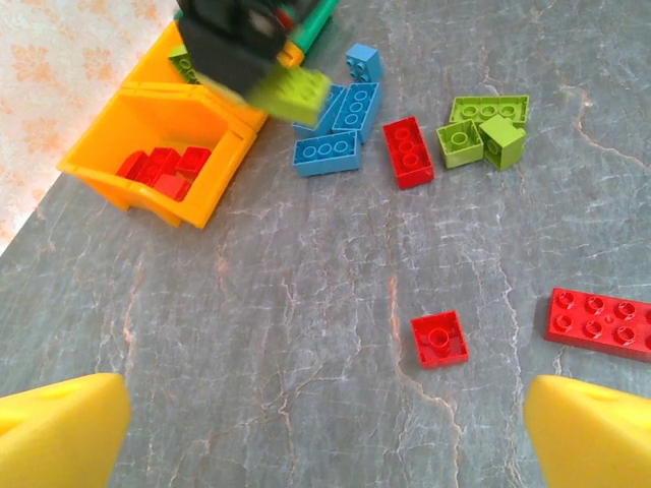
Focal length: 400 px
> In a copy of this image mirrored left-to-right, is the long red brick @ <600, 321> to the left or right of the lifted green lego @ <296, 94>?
left
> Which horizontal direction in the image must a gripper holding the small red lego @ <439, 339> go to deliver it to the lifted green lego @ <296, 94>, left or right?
left
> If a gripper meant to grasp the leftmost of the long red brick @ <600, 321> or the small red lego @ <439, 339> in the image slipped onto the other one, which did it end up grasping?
the long red brick
